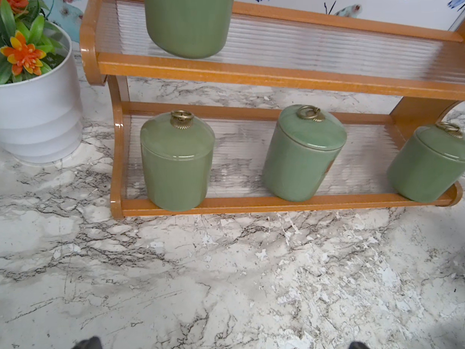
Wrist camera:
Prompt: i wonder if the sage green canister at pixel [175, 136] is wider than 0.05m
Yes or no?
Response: Yes.

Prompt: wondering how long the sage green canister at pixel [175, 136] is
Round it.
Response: It measures roughly 0.10m.

